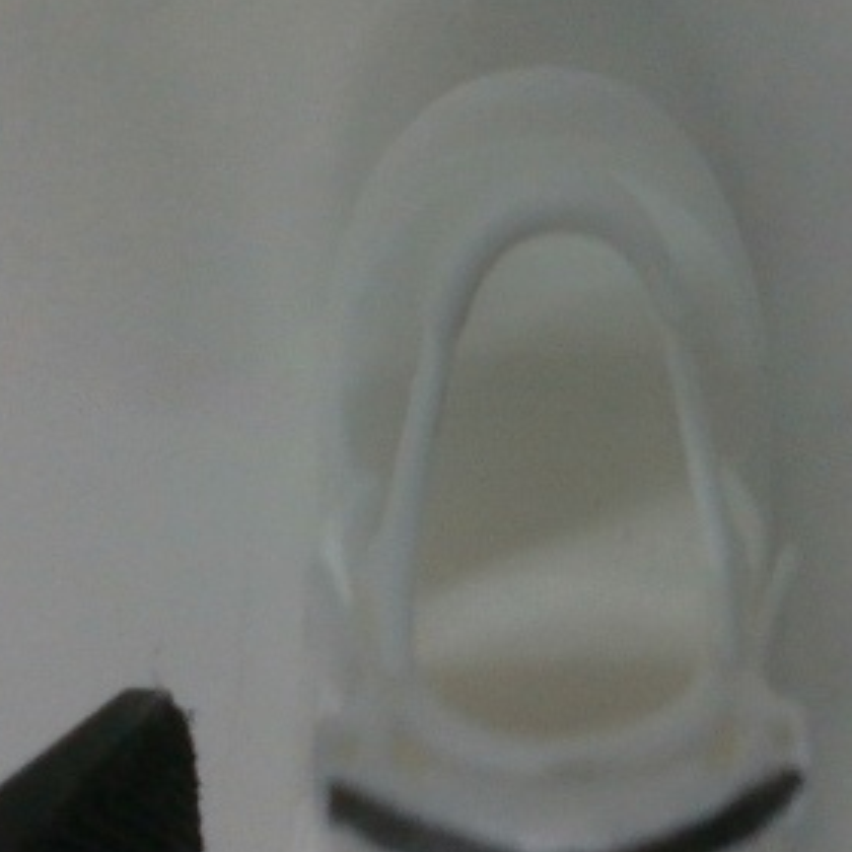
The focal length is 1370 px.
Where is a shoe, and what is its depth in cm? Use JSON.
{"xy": [561, 747], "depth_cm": 13.0}
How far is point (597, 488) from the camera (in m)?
0.160
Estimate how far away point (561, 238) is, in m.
0.158
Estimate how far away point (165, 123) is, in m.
0.158
